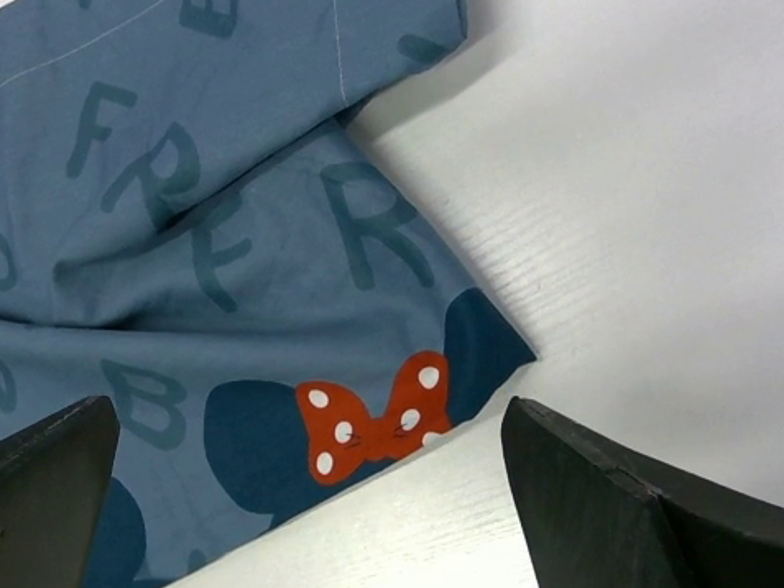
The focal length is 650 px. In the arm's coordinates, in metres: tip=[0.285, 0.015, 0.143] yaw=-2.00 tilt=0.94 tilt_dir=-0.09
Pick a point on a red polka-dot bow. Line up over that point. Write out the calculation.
Red polka-dot bow: at (349, 437)
Where the gripper would land: (439, 374)
Offset right in the image ≈ -0.043 m
Offset up in the image ≈ -0.028 m
Image right, in the arm's axes = (cos(yaw), sin(yaw)) = (cos(-2.00), sin(-2.00)) = (-0.416, -0.909)
Image up, in the arm's axes = (-sin(yaw), cos(yaw)) = (0.909, -0.416)
Move = offset right × image right + offset up × image up = -0.043 × (-0.416, -0.909) + (-0.028) × (0.909, -0.416) = (-0.008, 0.051) m
Target = tip + move = (0.285, 0.015) + (-0.008, 0.051) = (0.277, 0.066) m
Length of the move = √((-0.008)² + 0.051²) = 0.052 m
Lined up to begin with (within 0.02 m)? 0.052 ≥ 0.02, so no
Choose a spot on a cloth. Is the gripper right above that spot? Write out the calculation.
Cloth: at (115, 197)
Where the gripper would land: (439, 374)
Offset right in the image ≈ -0.155 m
Offset up in the image ≈ 0.084 m
Image right, in the arm's axes = (cos(yaw), sin(yaw)) = (cos(-2.00), sin(-2.00)) = (-0.416, -0.909)
Image up, in the arm's axes = (-sin(yaw), cos(yaw)) = (0.909, -0.416)
Move = offset right × image right + offset up × image up = -0.155 × (-0.416, -0.909) + 0.084 × (0.909, -0.416) = (0.141, 0.106) m
Target = tip + move = (0.285, 0.015) + (0.141, 0.106) = (0.426, 0.121) m
Length of the move = √(0.141² + 0.106²) = 0.176 m
Lined up (within 0.02 m)? 0.176 ≥ 0.02, so no
